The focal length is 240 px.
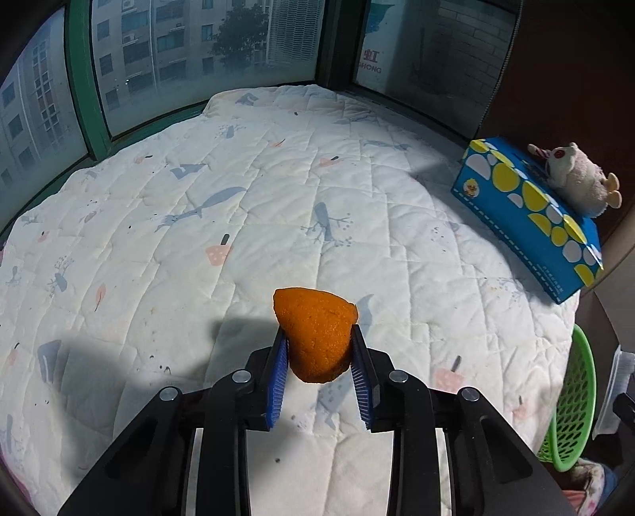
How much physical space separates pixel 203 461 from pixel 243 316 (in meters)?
0.13

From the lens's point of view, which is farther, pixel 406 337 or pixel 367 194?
pixel 367 194

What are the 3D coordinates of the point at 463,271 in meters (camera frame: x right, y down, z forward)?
(0.144, 0.001, 0.209)

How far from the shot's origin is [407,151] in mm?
339

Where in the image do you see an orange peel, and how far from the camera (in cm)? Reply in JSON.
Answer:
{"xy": [315, 334], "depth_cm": 10.3}

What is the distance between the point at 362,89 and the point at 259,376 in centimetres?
75.0

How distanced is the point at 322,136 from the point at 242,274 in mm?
264

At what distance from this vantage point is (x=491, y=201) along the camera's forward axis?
234 mm

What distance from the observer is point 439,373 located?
0.15m

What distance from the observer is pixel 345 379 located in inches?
5.84

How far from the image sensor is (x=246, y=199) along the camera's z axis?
0.781 feet

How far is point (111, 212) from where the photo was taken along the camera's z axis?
0.707ft

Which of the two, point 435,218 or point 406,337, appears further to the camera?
point 435,218

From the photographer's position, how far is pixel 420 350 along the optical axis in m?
0.16

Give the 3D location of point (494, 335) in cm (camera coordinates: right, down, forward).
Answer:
(16.0, 5.9, 17.2)

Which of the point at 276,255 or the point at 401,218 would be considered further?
the point at 401,218

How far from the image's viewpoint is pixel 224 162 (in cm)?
27.7

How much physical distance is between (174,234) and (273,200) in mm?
106
